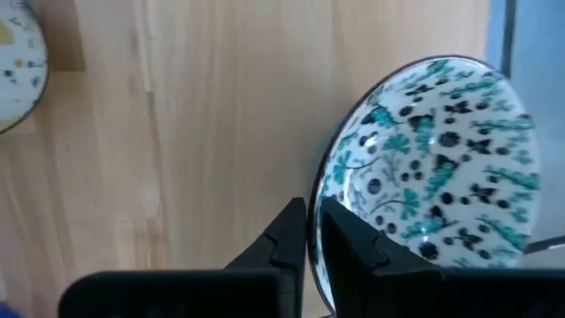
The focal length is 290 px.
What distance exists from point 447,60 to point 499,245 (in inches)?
3.81

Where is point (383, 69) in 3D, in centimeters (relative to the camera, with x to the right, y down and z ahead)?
(5.7, -5.3, 17.0)

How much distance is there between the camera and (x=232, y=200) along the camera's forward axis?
0.152m

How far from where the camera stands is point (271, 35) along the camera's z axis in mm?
147

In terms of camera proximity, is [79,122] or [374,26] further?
[79,122]

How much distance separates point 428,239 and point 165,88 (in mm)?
159

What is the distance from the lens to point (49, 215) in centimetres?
24.9

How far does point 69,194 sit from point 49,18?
5.79 inches

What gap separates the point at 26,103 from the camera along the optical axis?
206 mm

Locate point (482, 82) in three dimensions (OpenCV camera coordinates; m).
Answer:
(0.090, -0.035, 0.130)

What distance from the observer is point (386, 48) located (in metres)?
0.168

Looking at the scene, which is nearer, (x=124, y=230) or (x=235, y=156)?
(x=235, y=156)

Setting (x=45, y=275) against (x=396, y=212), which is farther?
(x=45, y=275)

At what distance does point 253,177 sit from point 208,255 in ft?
0.158

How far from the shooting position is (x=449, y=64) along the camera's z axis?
0.393ft

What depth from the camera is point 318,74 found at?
15.7 centimetres

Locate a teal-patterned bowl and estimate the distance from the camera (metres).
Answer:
[433, 159], 0.157 metres

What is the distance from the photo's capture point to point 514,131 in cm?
14.0
